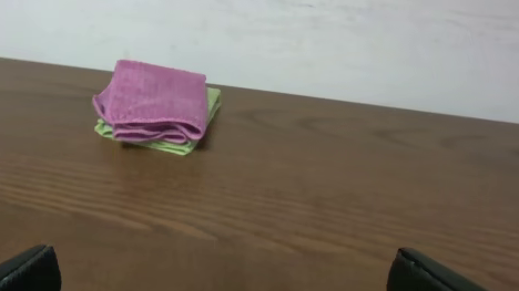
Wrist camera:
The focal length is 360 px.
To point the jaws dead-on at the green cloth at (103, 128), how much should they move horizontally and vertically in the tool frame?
15.0 centimetres left, 11.7 centimetres down
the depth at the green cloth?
roughly 45.7 centimetres
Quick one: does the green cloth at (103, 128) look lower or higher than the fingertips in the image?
higher
